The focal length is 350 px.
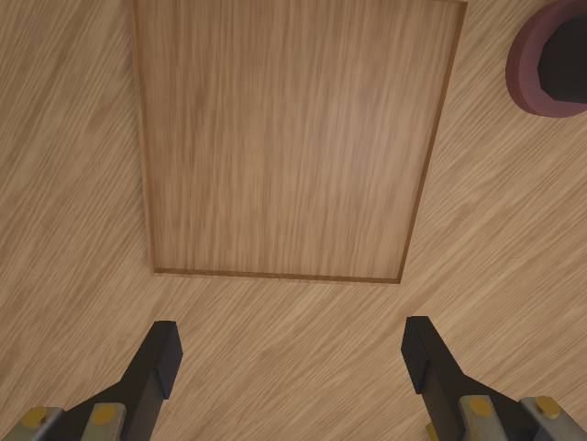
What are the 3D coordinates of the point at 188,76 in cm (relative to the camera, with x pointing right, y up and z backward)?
(-8.3, 11.4, -27.6)

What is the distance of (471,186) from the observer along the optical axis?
33.0 centimetres

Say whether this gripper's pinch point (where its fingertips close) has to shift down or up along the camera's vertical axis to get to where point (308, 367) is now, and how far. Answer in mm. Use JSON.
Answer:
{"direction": "down", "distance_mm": 135}

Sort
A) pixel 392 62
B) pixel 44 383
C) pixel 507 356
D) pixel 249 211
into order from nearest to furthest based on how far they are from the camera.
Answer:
pixel 392 62 → pixel 249 211 → pixel 44 383 → pixel 507 356

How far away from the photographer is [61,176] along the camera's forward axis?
11.97 inches

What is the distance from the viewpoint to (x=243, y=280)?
35.5 centimetres

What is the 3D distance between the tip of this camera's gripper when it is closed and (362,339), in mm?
312

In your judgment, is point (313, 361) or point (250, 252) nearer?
point (250, 252)

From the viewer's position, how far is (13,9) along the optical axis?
255 millimetres

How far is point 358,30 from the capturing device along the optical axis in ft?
0.888

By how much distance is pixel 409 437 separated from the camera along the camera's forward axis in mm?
464

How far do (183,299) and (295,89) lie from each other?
0.762ft

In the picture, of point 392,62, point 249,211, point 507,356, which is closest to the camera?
point 392,62

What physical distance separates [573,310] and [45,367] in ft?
1.946

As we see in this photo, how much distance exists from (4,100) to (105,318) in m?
0.218

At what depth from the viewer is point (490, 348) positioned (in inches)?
16.18

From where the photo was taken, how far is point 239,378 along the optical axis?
1.332ft

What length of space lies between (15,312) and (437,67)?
46.1 centimetres

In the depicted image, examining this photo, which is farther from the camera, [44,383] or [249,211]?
[44,383]

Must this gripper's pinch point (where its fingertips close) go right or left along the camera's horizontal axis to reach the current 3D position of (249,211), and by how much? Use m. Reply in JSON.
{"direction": "left", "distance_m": 0.040}

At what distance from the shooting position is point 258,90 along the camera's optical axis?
11.15 inches

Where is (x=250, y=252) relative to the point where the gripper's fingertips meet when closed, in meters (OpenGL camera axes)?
(-0.041, 0.005, -0.231)

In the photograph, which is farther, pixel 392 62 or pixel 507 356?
pixel 507 356

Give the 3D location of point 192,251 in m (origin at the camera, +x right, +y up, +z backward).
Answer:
(-0.097, -0.030, -0.336)

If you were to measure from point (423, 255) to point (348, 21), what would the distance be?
227 mm

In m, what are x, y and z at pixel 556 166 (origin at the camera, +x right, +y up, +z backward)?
(0.246, 0.050, -0.327)
